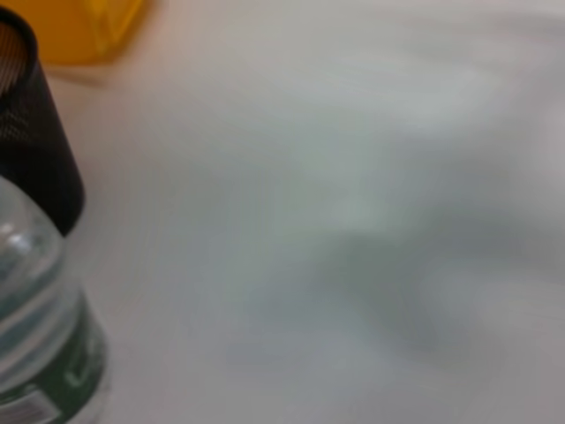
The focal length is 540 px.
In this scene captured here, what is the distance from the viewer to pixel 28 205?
15.6 centimetres

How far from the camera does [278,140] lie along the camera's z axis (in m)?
0.348

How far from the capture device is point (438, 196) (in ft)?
1.084

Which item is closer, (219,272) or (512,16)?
(219,272)

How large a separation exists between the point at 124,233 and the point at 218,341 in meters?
0.083

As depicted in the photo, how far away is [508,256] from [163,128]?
22.2cm

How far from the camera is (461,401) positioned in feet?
0.851

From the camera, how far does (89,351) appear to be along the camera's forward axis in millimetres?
205

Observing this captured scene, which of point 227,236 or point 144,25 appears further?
point 144,25

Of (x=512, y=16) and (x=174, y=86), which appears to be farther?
(x=512, y=16)

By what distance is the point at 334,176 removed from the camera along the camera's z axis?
1.095 ft

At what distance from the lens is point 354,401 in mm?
255

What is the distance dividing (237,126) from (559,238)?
0.208 metres

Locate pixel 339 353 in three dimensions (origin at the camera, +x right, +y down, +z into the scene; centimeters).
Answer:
(3.1, 6.9, 26.8)

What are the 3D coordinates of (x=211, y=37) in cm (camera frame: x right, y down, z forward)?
(-4.9, -13.2, 40.4)

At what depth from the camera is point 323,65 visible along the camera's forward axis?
394 mm

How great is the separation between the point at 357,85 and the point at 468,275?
0.523 feet
